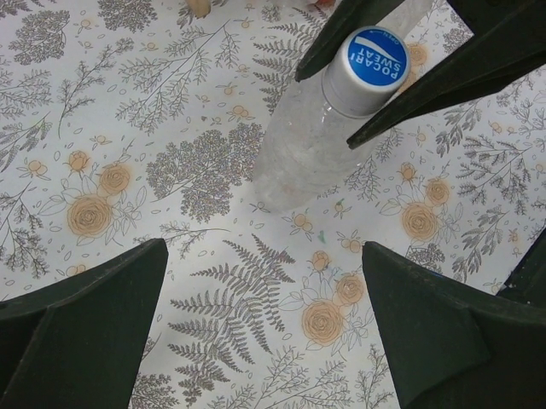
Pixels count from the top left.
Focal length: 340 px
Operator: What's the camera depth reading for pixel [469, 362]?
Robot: Approximately 73 mm.
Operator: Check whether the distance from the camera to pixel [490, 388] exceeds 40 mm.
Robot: Yes.
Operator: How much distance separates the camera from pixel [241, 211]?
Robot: About 327 mm from the camera.
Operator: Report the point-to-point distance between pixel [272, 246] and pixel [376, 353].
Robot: Around 140 mm.
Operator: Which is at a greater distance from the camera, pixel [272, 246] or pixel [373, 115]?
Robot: Probably pixel [272, 246].
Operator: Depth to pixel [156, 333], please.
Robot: I'd say 292 mm.
